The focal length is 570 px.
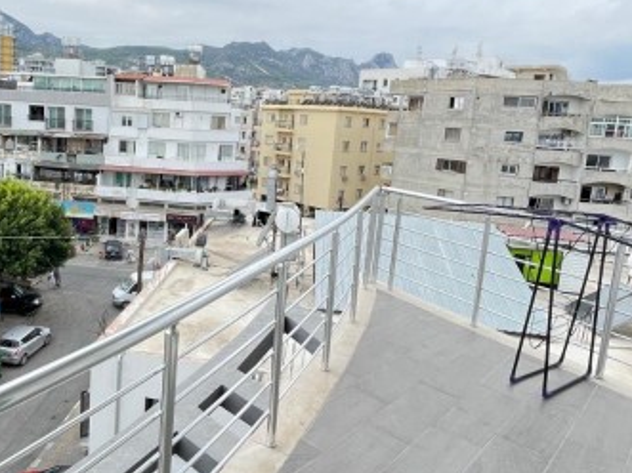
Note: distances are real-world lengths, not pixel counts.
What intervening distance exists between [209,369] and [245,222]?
2201 cm

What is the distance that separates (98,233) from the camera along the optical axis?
2479cm

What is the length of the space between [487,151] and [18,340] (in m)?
18.9

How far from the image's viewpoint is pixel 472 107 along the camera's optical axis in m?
24.2

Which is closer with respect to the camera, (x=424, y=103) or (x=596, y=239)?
(x=596, y=239)

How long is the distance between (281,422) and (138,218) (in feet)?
76.4

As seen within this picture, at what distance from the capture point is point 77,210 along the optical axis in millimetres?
24279

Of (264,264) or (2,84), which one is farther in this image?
(2,84)

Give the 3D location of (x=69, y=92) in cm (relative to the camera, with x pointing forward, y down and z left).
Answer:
(2342, -648, 1105)

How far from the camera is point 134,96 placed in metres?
23.6

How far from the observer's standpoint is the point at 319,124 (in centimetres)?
3140

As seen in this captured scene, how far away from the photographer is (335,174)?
31.8m

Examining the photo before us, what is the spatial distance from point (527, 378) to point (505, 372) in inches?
4.4

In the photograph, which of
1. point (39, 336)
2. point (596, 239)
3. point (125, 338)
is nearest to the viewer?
point (125, 338)

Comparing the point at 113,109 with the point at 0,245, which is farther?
the point at 113,109

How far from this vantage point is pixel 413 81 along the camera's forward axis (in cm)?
2634

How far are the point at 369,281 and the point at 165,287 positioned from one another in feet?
19.7

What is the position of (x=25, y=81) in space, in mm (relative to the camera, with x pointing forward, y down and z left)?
(25406, -7711, 14357)

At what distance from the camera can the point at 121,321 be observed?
26.9 feet

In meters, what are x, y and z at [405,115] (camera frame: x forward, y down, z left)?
(25.97, -5.47, -3.78)

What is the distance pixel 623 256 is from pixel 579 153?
894 inches

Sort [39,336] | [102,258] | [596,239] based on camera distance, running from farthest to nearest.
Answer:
1. [102,258]
2. [39,336]
3. [596,239]

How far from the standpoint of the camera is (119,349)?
1.27 metres
